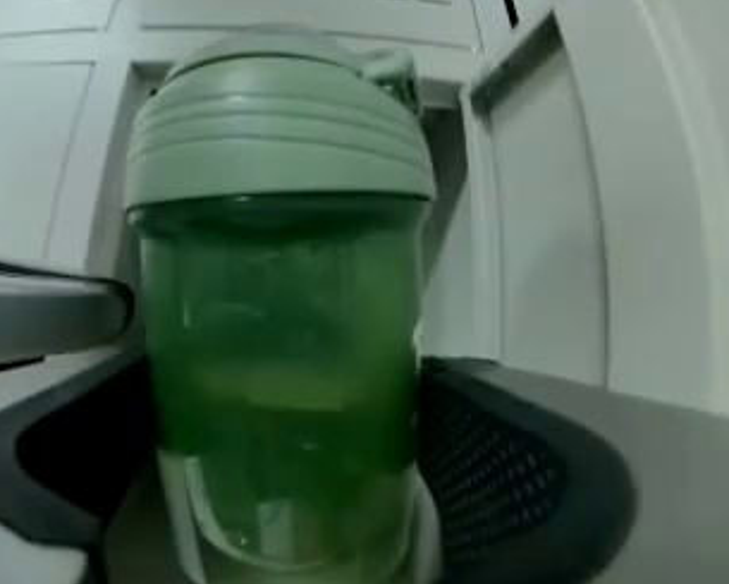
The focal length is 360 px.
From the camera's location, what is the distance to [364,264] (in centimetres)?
7.2

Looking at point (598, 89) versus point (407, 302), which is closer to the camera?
point (407, 302)

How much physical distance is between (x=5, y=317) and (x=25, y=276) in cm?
2.4

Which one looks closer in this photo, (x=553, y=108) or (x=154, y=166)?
(x=154, y=166)

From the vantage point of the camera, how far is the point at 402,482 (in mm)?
94

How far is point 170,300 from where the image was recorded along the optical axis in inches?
2.70

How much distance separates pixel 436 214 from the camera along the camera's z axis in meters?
0.345

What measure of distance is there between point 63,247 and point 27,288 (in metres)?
0.100

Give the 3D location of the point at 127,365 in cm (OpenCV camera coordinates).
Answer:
(-5.2, 2.0, 7.3)

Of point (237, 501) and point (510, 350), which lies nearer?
point (237, 501)

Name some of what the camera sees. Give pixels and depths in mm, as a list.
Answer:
- green translucent bottle (280, 336): 68 mm

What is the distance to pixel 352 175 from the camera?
0.210ft

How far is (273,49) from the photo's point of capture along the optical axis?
0.059 metres

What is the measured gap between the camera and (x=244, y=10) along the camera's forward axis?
0.628ft

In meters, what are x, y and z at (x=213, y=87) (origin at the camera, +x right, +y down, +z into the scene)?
(-0.028, -0.038, 0.056)

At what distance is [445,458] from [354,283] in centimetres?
4.5

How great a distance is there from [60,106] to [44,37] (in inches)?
3.00

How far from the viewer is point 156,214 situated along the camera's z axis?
0.063 m
